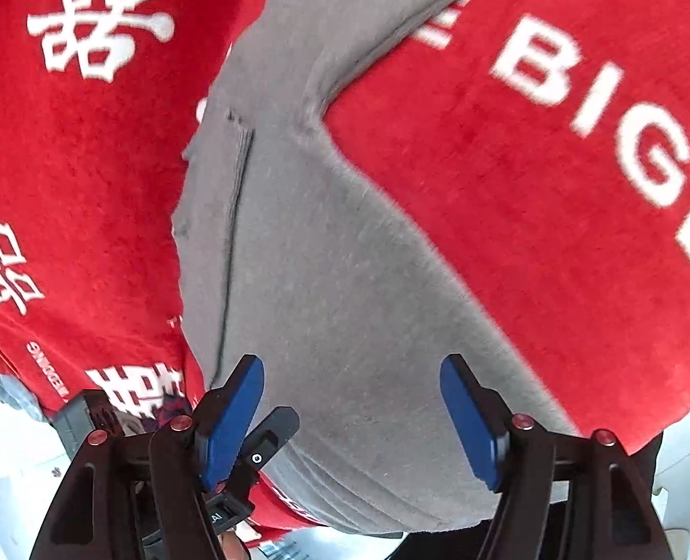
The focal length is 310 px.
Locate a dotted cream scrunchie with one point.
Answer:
not in frame
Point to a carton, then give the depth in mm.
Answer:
not in frame
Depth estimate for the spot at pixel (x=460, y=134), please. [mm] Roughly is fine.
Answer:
110
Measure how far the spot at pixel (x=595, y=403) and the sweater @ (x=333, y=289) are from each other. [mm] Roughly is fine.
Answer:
147
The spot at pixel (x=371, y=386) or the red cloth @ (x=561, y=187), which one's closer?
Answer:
red cloth @ (x=561, y=187)
